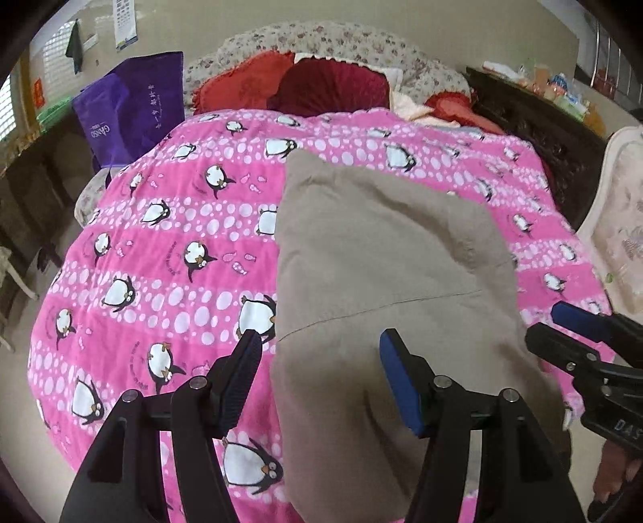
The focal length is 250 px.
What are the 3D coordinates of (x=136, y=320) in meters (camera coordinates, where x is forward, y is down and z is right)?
(0.214, 0.057, -0.206)

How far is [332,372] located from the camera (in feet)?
0.44

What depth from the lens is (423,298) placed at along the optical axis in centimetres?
17.6

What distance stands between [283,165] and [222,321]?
0.24m

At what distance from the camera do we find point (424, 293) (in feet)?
0.59

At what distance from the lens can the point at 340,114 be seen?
51.5 cm

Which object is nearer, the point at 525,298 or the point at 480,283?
the point at 480,283

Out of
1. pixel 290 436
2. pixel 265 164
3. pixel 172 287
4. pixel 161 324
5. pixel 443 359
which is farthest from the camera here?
pixel 265 164

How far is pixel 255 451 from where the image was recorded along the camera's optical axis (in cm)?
15.8

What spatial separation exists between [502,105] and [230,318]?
1.32 metres

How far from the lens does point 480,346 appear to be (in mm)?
152

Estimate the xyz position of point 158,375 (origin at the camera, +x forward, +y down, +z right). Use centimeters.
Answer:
(18.6, 10.2, -15.8)

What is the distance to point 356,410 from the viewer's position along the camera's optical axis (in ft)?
0.38

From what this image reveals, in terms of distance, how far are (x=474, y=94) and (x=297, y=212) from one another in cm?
133.7

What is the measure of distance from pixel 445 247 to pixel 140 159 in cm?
54.9

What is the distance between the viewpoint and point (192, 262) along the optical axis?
269mm

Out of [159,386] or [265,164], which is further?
[265,164]

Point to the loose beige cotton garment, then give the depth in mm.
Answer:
(382, 257), 190 mm
